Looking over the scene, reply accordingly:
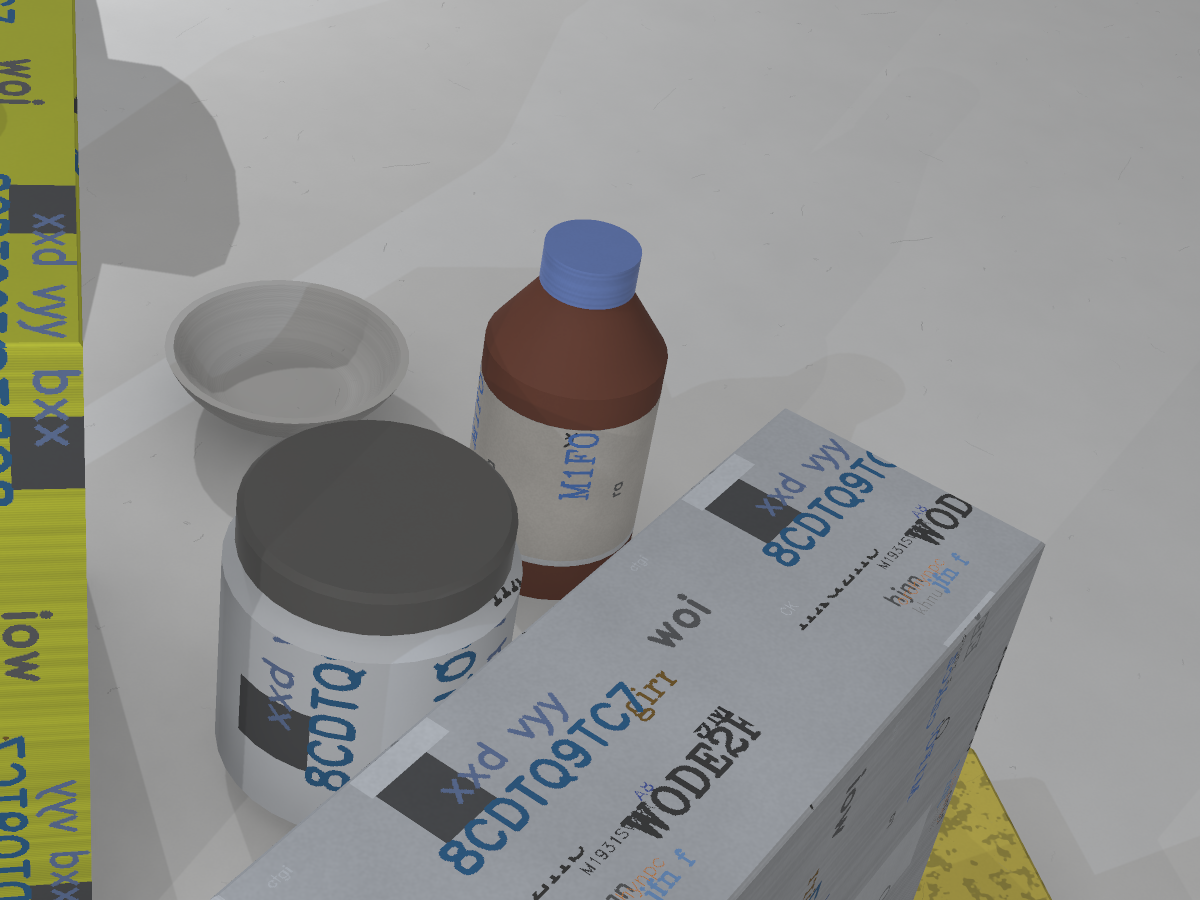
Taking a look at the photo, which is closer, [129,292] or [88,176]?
[129,292]

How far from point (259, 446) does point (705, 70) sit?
0.365 metres

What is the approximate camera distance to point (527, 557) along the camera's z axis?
0.658 meters

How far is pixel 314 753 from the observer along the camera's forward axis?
0.553m

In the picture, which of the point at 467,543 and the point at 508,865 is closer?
the point at 508,865

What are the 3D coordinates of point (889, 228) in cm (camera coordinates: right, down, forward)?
(12.6, -9.7, 88.6)

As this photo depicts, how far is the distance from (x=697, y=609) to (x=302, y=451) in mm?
233

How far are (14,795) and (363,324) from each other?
0.297 m

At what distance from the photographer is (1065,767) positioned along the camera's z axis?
0.643 metres

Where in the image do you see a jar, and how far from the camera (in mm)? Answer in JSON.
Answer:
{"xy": [355, 601], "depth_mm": 521}

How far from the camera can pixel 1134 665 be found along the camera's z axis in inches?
26.98

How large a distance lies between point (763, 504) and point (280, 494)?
0.672 feet

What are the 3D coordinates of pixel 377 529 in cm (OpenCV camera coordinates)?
(-5.9, 2.1, 54.1)

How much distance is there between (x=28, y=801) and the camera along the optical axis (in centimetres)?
48.5

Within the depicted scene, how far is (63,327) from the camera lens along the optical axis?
16.11 inches

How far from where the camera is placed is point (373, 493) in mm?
553

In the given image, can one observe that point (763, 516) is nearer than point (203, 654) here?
Yes

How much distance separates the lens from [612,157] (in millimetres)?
899
